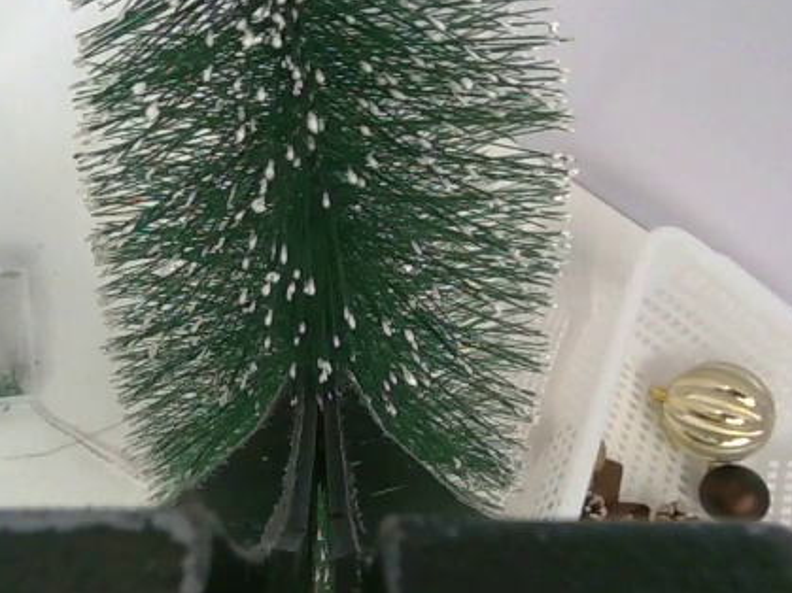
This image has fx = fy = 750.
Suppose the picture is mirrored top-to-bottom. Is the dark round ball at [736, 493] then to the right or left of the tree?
right
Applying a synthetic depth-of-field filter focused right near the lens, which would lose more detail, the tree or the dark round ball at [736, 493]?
the dark round ball
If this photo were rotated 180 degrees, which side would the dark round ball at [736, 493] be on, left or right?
left
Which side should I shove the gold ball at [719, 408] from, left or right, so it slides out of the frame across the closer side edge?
left
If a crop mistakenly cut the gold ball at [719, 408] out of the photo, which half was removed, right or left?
right
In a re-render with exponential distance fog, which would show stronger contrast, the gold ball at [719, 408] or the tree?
the tree
